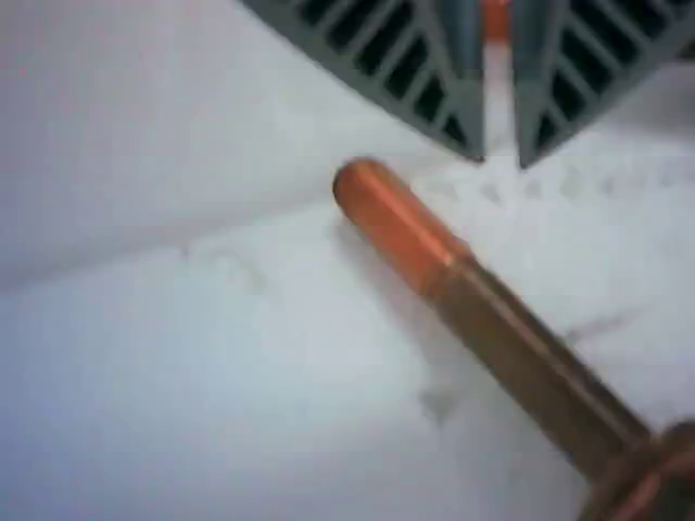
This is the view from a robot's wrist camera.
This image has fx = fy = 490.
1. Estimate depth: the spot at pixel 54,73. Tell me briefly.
Depth: 135 millimeters.
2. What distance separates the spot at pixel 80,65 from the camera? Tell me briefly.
Depth: 134 millimeters.
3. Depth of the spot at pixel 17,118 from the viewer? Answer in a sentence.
The depth is 139 millimeters.
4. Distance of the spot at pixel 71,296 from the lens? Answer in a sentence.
I'd estimate 162 millimeters.
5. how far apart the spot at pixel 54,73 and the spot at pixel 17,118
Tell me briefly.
17 millimeters
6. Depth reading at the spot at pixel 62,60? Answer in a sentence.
The depth is 134 millimeters.
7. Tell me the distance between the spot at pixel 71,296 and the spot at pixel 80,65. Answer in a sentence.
It comes to 73 millimeters.
